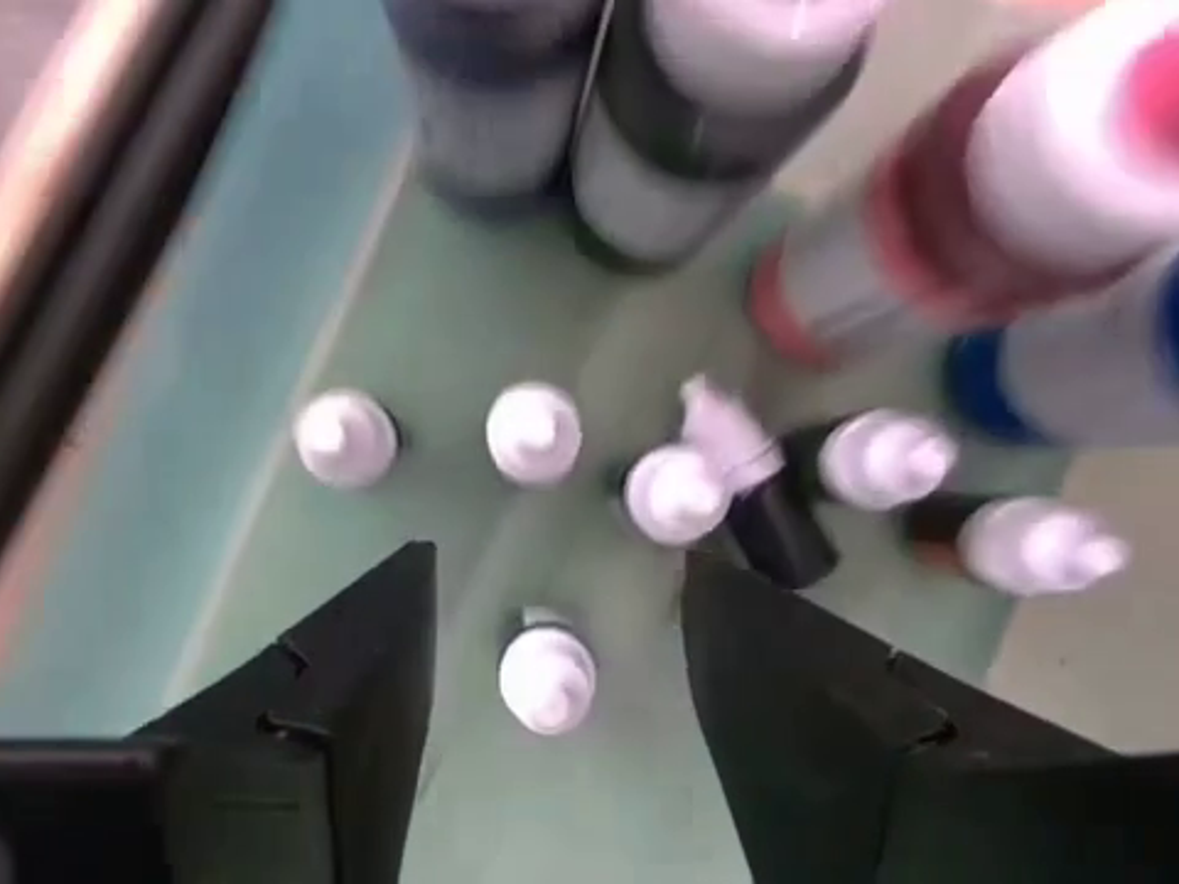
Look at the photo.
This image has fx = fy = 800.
Q1. If the small bottle at (1027, 543) were packed so it is in the same image column as the white bottle cap at (531, 421), would that mean pushing it right?
A1. no

Q2. Is it wrong to say the white bottle cap at (531, 421) isn't to the left of the small bottle at (1027, 543)?
A2. yes

